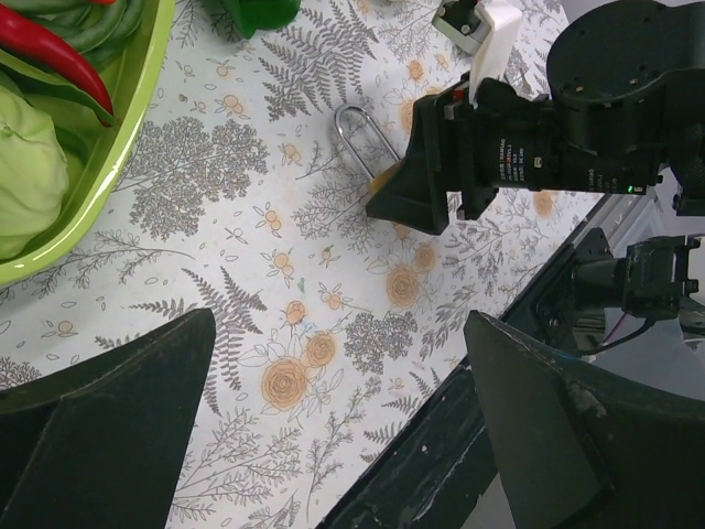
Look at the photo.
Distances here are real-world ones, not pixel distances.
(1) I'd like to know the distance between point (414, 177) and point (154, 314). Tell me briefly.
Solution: approx 8.4 inches
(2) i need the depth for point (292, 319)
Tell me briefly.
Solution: 13.9 inches from the camera.
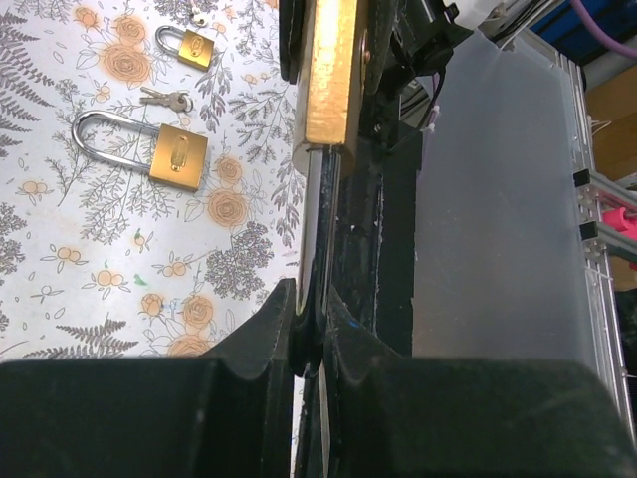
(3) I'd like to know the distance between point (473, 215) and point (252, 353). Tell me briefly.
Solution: approx 21.6 inches
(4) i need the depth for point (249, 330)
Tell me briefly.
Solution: 3.7 inches from the camera.
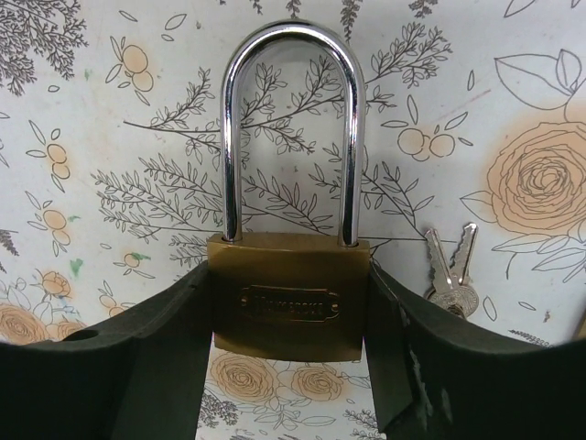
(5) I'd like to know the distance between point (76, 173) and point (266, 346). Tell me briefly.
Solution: approx 4.5 inches
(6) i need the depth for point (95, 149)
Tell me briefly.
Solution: 6.0 inches from the camera.
